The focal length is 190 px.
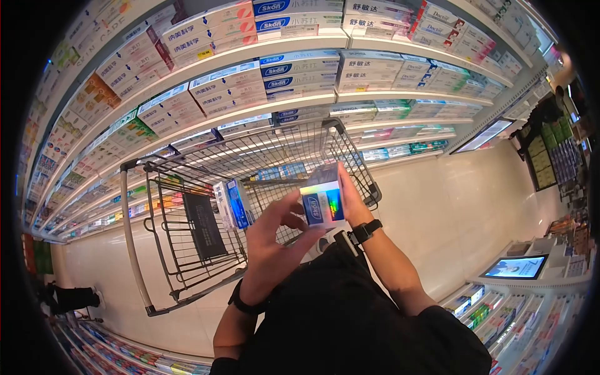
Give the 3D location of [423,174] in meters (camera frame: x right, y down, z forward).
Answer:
(1.026, -0.175, 1.509)

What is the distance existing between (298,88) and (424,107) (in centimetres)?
67.2

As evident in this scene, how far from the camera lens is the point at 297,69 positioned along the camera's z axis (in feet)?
1.560

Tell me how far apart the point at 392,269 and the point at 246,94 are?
24.45 inches

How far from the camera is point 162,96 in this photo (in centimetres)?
40.3

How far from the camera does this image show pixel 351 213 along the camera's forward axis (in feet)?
1.354

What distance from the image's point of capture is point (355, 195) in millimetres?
403

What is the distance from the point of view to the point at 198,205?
668 millimetres

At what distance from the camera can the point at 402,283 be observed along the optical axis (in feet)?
1.072

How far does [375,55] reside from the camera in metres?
0.471

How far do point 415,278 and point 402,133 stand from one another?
0.980 metres

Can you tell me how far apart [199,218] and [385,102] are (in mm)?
947

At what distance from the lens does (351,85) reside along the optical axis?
585 millimetres

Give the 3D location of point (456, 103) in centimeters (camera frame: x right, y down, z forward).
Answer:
(83.3, -51.3, 76.2)

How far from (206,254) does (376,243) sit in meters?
0.565

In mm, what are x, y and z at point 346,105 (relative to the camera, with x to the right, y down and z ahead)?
(167, -398, 784)

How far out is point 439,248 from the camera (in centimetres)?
133.1
